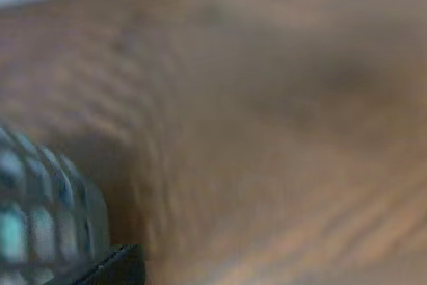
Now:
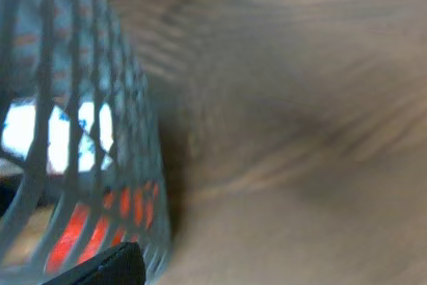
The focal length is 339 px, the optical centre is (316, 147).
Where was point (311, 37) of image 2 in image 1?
[307, 75]
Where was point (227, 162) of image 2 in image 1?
[195, 264]
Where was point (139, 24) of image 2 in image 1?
[85, 56]
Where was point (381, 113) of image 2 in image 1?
[397, 192]
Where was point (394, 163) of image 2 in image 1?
[410, 267]
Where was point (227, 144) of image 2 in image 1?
[195, 236]
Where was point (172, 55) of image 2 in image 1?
[127, 103]
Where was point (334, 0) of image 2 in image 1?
[339, 15]
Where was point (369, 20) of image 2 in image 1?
[386, 46]
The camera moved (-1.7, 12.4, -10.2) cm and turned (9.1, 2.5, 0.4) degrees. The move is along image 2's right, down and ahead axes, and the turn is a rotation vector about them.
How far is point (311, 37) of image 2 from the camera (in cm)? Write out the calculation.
Match in image 1: (307, 75)
Lens distortion: small
Corrected for the turn = (307, 75) rotated by (-9.1, -2.5, -0.4) degrees = (292, 130)
Shift in y = 130 − 37 = 93 px
Pixels from centre = 130 − 147 = -17 px
Depth = (focal length × move down − pixels from centre × move ahead) ÷ shift = (339 × 12.4 − (-17) × (-10.2)) ÷ 93 = (4203.6 − 173.4) ÷ 93 = 4030.2 ÷ 93 = 43.3 cm
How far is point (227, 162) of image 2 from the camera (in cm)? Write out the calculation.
Match in image 1: (195, 264)
Lens distortion: small
Corrected for the turn = (195, 264) rotated by (-9.1, -2.5, -0.4) degrees = (170, 332)
Shift in y = 332 − 162 = 170 px
Pixels from centre = 332 − 147 = 185 px
Depth = (focal length × move down − pixels from centre × move ahead) ÷ shift = (339 × 12.4 − 185 × (-10.2)) ÷ 170 = (4203.6 − (-1887)) ÷ 170 = 6090.6 ÷ 170 = 35.8 cm
